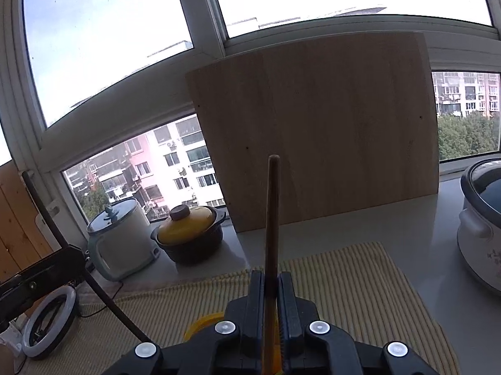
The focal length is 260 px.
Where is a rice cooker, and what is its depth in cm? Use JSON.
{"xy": [122, 248], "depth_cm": 55.7}
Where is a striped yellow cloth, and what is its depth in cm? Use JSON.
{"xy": [359, 291], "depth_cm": 39.0}
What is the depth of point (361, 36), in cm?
41.9
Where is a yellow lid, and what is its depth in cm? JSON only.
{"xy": [186, 222], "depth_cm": 55.9}
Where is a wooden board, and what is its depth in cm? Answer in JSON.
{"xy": [345, 108], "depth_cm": 49.6}
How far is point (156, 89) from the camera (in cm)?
52.0
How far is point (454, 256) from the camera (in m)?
0.38
